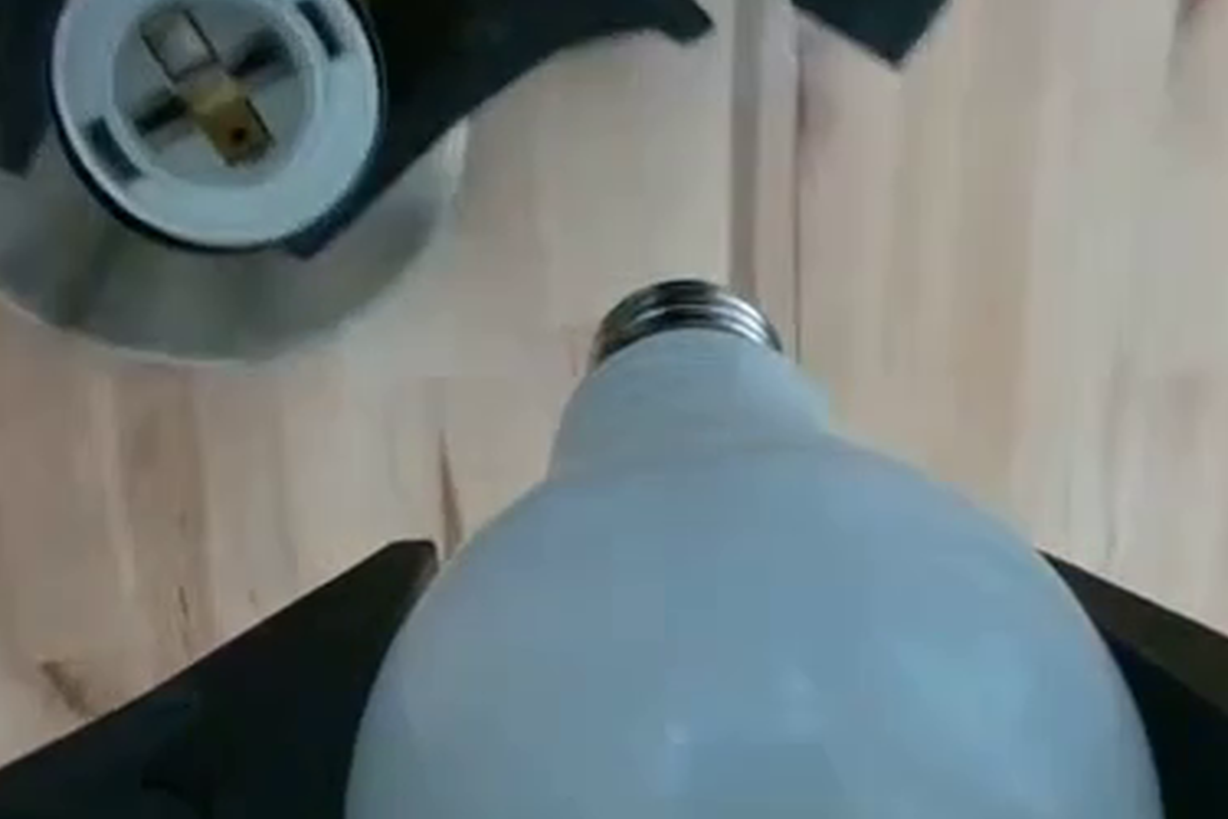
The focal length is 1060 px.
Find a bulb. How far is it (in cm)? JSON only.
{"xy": [754, 755], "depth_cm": 6.4}
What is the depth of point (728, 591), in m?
0.068
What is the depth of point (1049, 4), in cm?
25.8
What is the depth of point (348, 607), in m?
0.086
